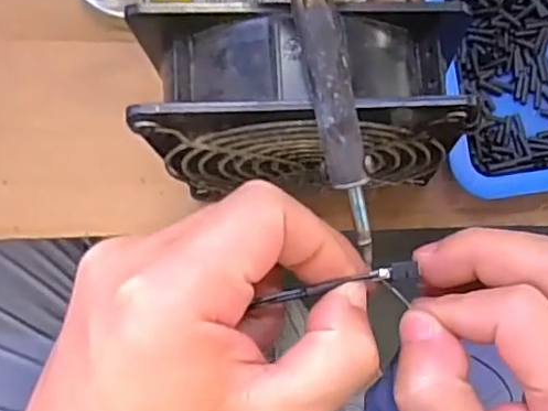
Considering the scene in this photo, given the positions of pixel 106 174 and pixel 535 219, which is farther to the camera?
pixel 106 174

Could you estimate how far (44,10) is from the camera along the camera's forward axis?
1.200 feet

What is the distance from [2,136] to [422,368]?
0.24 metres

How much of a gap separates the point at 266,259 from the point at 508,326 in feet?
0.26

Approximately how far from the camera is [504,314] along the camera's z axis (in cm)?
19.7

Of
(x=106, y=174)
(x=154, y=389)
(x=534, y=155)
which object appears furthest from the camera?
(x=106, y=174)

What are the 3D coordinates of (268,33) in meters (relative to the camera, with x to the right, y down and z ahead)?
(0.000, -0.058, 0.225)

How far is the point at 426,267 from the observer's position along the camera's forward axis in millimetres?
223

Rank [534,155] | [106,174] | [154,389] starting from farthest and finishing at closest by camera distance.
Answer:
[106,174] → [534,155] → [154,389]

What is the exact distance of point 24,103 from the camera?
356 millimetres

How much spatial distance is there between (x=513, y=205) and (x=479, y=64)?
0.254ft

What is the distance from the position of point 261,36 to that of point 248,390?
0.382ft

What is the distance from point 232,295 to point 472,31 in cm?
21.5

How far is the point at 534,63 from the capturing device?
33.3 cm

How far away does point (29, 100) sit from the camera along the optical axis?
357 mm

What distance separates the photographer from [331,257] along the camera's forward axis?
21.5cm

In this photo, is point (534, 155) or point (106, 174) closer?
point (534, 155)

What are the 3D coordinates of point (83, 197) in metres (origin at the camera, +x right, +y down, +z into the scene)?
(-0.093, -0.003, 0.360)

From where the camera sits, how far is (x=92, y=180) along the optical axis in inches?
14.21

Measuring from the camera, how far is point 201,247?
0.19 metres

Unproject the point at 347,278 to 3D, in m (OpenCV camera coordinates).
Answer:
(0.026, 0.025, 0.220)

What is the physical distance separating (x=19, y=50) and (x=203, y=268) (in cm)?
22.2

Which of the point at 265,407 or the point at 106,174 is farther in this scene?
the point at 106,174
